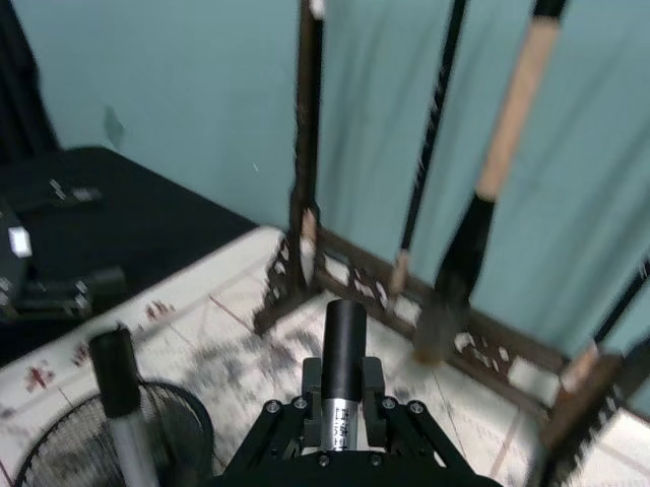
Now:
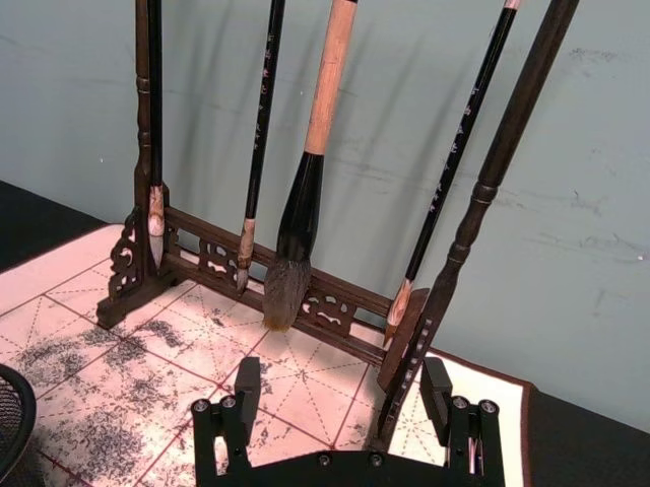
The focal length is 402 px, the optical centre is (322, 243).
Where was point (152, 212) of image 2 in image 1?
[305, 234]
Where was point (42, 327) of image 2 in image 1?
[208, 328]
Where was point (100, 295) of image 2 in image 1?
[254, 301]
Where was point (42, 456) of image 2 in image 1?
[213, 455]
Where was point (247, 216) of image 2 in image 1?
[401, 249]
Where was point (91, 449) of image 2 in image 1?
hidden
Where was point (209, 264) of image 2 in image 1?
[357, 286]
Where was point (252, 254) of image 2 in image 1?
[405, 287]
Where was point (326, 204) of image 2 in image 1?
hidden
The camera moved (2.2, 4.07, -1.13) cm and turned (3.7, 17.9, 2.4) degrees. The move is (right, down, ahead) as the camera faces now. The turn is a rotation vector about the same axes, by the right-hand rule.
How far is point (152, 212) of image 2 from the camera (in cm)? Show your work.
Match in image 1: (305, 234)
Lens distortion: small
With the camera's turn undone = (305, 234) rotated by (-3.7, -17.9, -2.4) degrees = (173, 264)
Disparity in y = 264 - 212 = 52 px
Pixels from centre = 264 - 243 = 21 px
Depth = (focal length * move down - pixels from centre * move ahead) / disparity = (402 * 4.07 - 21 * (-1.13)) / 52 = (1636.14 - (-23.73)) / 52 = 1659.87 / 52 = 31.9 cm
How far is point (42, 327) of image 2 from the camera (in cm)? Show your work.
Match in image 1: (208, 328)
Lens distortion: small
With the camera's turn undone = (208, 328) rotated by (-3.7, -17.9, -2.4) degrees = (55, 380)
Disparity in y = 380 - 327 = 53 px
Pixels from centre = 380 - 243 = 137 px
Depth = (focal length * move down - pixels from centre * move ahead) / disparity = (402 * 4.07 - 137 * (-1.13)) / 53 = (1636.14 - (-154.81)) / 53 = 1790.95 / 53 = 33.8 cm
